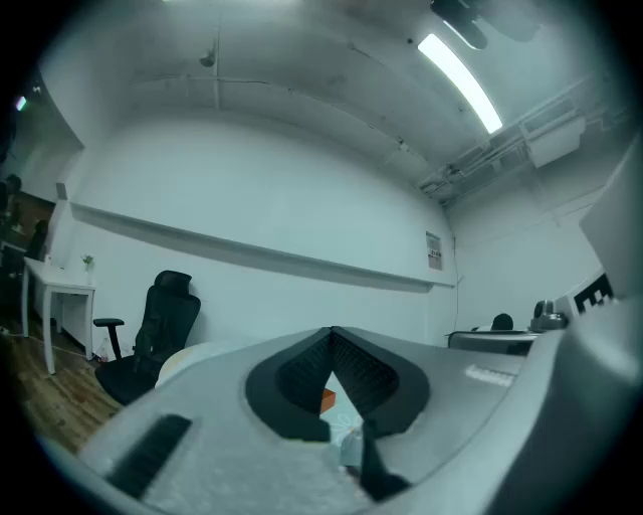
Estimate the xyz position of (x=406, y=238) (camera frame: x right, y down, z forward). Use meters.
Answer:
(1.039, -0.216, 1.753)

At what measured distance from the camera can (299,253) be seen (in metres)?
1.216

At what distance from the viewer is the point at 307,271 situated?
137.1 centimetres

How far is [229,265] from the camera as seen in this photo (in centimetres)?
113.2

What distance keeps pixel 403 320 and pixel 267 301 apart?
1574 mm

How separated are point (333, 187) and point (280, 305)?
1252mm

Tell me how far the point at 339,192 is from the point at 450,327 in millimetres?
2635

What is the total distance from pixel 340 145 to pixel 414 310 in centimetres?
238.2

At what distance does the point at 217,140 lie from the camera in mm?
1133

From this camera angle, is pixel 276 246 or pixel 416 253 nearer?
pixel 276 246

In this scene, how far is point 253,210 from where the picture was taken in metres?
1.148

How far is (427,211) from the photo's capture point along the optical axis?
84.62 inches

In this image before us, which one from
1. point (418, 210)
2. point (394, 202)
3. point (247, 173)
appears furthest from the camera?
point (418, 210)

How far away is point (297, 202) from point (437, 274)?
2088 millimetres

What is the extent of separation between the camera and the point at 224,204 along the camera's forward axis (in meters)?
1.065

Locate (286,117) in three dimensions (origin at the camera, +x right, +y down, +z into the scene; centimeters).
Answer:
(-43.9, -167.4, 141.9)

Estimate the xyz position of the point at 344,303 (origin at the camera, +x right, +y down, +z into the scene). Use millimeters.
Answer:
(202, 459, 1428)

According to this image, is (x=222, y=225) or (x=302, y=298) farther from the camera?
(x=302, y=298)

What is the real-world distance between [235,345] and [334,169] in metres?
1.879

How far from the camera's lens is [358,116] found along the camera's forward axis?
1344 mm

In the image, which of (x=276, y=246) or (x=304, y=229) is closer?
(x=276, y=246)

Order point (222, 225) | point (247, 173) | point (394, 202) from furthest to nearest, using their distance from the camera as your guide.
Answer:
point (394, 202)
point (247, 173)
point (222, 225)

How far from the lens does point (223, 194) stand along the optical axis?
1077mm
